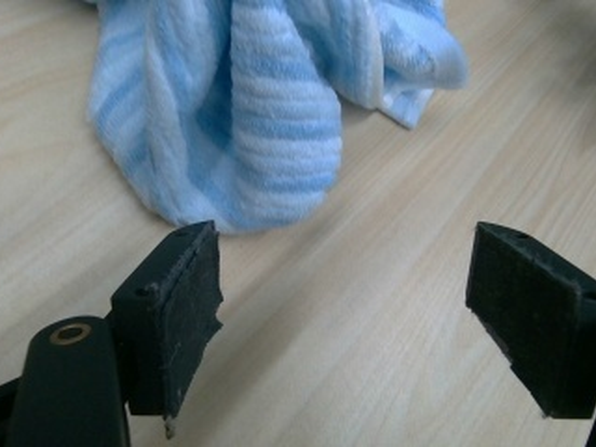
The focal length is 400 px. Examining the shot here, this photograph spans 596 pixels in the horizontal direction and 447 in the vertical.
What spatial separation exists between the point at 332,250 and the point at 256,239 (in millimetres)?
32

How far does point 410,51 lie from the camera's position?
0.499 ft

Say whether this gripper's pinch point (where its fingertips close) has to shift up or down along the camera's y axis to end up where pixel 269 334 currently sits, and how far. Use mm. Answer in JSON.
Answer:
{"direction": "down", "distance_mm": 34}

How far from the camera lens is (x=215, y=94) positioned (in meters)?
0.143

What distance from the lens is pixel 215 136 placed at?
0.504 ft

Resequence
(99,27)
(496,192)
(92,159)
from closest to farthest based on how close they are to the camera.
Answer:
1. (92,159)
2. (99,27)
3. (496,192)

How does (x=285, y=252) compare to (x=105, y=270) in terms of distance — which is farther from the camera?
(x=285, y=252)

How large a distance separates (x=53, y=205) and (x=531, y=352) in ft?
0.497

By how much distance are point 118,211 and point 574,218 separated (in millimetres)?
225

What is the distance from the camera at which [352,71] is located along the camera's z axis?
0.145 metres

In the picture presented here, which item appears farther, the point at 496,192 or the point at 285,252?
the point at 496,192

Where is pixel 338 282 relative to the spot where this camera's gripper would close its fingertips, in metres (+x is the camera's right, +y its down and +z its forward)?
(0.003, 0.017, 0.050)

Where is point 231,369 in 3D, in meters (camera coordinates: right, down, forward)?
(-0.023, 0.050, 0.139)

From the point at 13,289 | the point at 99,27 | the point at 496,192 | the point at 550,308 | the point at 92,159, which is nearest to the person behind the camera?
the point at 550,308

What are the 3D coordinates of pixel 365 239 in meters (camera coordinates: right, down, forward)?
(0.029, 0.007, 0.173)

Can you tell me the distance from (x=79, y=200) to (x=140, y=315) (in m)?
0.097

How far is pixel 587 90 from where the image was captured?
26.0 centimetres

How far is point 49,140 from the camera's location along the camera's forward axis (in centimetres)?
15.2

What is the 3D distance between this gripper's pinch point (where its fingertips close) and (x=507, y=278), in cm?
4.2

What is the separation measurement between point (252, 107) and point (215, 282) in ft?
0.189

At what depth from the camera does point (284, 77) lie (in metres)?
0.121

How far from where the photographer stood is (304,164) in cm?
13.5

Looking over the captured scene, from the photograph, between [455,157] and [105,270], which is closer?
[105,270]

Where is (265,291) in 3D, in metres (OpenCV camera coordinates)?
(-0.012, 0.026, 0.152)

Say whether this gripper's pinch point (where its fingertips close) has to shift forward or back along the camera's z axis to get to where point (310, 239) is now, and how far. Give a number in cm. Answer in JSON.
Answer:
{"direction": "forward", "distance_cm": 5.3}

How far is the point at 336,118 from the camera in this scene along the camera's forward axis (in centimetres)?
14.0
